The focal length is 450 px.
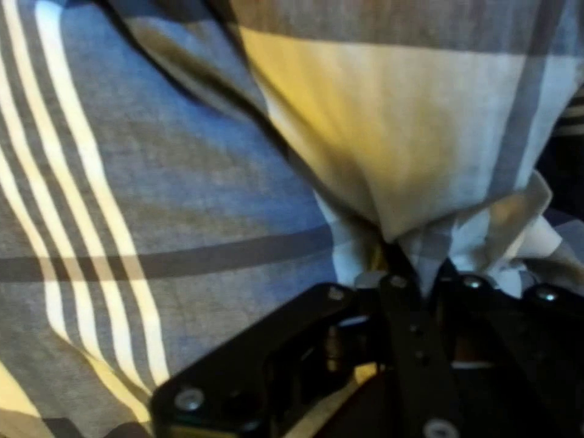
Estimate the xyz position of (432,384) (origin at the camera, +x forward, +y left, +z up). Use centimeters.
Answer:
(7.8, -2.5, -3.0)

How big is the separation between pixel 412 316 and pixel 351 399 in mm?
26

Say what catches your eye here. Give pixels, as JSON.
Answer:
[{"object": "pillow", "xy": [177, 151]}]

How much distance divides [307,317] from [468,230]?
0.055 meters

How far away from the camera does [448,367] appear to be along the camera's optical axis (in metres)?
0.086

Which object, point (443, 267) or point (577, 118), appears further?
point (577, 118)

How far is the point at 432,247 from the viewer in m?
0.126

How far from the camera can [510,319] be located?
9.9 centimetres

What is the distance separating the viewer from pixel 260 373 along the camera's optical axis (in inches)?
3.64

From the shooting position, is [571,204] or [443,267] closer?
[443,267]

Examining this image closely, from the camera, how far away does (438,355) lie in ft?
0.291

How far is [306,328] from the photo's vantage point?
106 mm

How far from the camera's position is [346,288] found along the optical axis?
121 millimetres

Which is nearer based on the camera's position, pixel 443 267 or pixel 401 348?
pixel 401 348

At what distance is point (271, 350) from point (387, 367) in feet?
0.083

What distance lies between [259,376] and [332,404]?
3.7 centimetres

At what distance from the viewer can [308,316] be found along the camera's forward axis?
0.110 metres

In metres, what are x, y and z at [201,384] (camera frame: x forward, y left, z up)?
(0.090, 0.018, -0.033)
